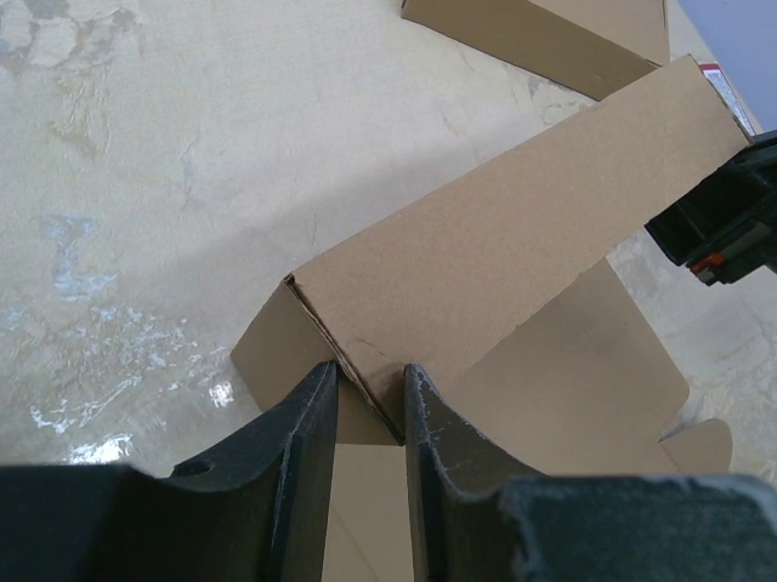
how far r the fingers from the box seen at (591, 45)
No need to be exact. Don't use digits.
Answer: forty-three centimetres
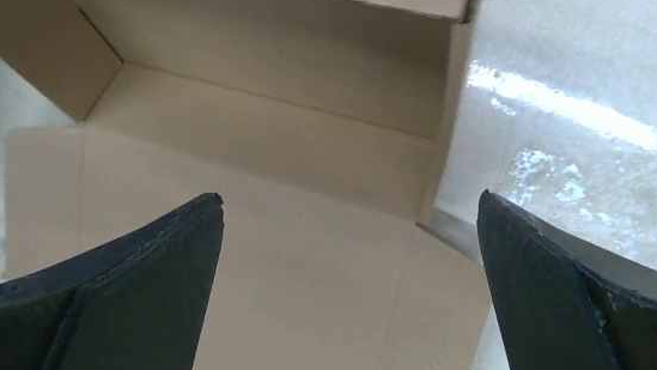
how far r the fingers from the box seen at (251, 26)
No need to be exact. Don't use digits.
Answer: fifteen centimetres
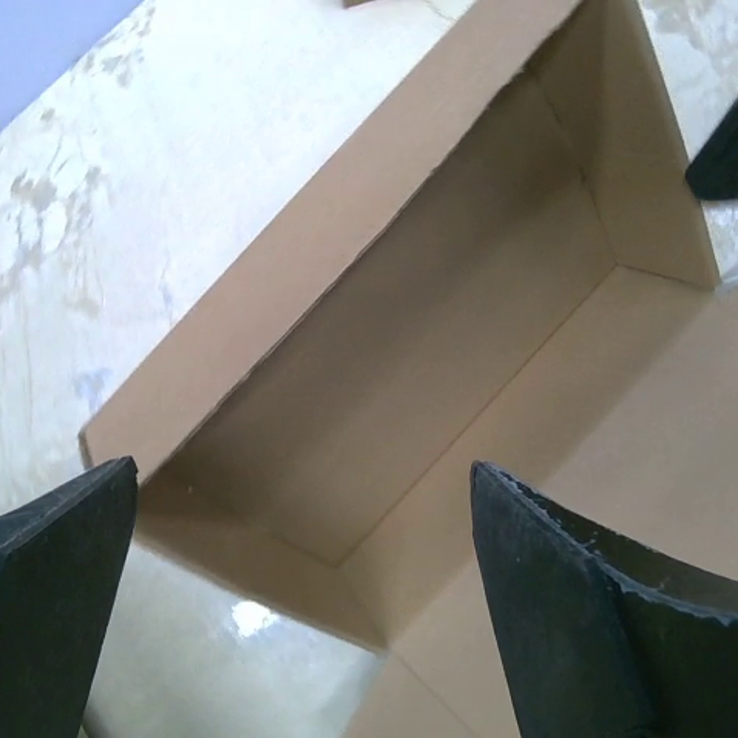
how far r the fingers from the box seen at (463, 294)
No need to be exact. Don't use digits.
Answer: nineteen centimetres
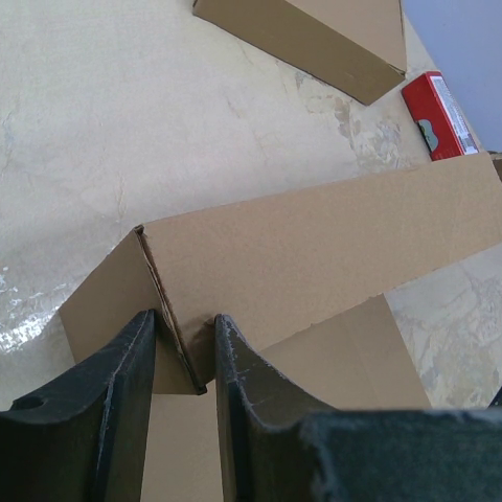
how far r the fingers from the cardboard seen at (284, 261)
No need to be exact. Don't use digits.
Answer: five centimetres
